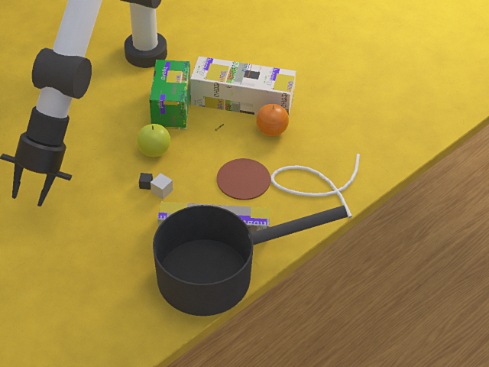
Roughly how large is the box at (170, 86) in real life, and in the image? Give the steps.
Real span ≈ 14.1 cm
Edges: (166, 127), (174, 60)
Span in pixels = √((174 − 166)² + (127 − 60)²) = 67 px
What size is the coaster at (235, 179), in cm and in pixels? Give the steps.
Real span ≈ 10.2 cm
Edges: (217, 179), (270, 179)
Span in pixels = 270 − 217 = 53 px
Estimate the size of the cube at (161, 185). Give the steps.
Real span ≈ 4.1 cm
Edges: (152, 180), (171, 191)
Span in pixels = √((171 − 152)² + (191 − 180)²) = 22 px
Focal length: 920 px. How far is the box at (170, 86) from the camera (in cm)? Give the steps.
Depth = focal length × real span / span in pixels = 920 × 14.1 / 67 = 193.6 cm
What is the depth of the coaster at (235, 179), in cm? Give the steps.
Depth = focal length × real span / span in pixels = 920 × 10.2 / 53 = 177.1 cm
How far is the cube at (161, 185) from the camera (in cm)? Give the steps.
Depth = focal length × real span / span in pixels = 920 × 4.1 / 22 = 171.5 cm
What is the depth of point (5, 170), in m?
1.776
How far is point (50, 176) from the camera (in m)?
1.595
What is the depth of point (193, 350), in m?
2.534
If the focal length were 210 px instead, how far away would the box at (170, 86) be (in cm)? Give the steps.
Depth = focal length × real span / span in pixels = 210 × 14.1 / 67 = 44.2 cm
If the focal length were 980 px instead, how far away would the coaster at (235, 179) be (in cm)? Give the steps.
Depth = focal length × real span / span in pixels = 980 × 10.2 / 53 = 188.6 cm
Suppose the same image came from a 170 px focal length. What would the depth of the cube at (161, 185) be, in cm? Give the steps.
Depth = focal length × real span / span in pixels = 170 × 4.1 / 22 = 31.7 cm
